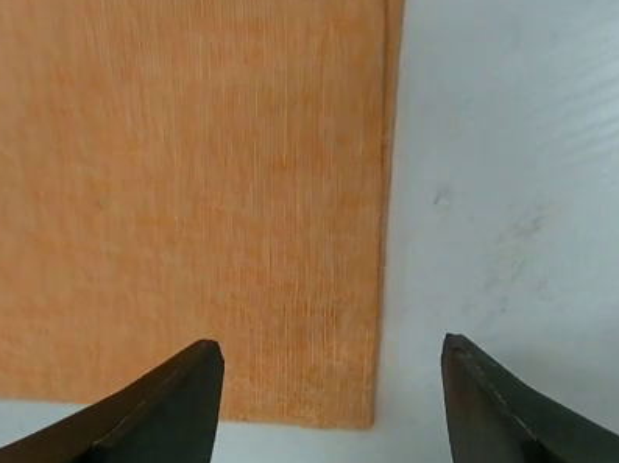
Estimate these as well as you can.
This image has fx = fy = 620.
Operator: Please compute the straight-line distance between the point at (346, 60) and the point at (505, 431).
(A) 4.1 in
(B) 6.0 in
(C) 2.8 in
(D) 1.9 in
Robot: (B) 6.0 in
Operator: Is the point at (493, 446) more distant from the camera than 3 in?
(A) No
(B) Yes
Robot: (B) Yes
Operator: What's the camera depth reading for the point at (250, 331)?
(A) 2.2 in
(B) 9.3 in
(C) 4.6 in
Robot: (B) 9.3 in
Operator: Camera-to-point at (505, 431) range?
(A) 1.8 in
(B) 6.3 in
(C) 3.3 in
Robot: (C) 3.3 in
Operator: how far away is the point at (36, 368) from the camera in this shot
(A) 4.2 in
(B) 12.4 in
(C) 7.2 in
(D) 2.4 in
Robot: (B) 12.4 in
